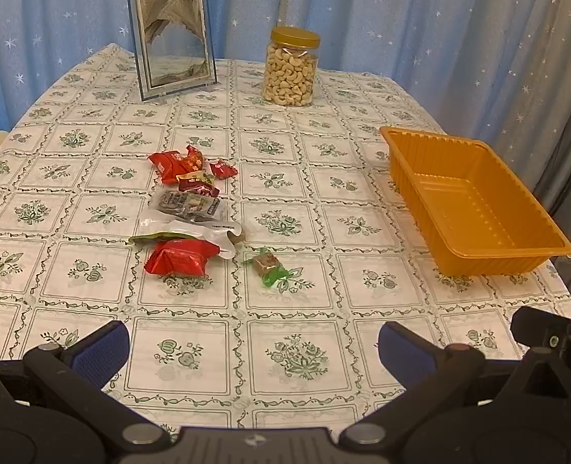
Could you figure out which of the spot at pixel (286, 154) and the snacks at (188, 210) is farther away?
The spot at pixel (286, 154)
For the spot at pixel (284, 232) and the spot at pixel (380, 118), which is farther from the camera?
The spot at pixel (380, 118)
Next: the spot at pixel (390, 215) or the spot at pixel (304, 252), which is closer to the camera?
The spot at pixel (304, 252)
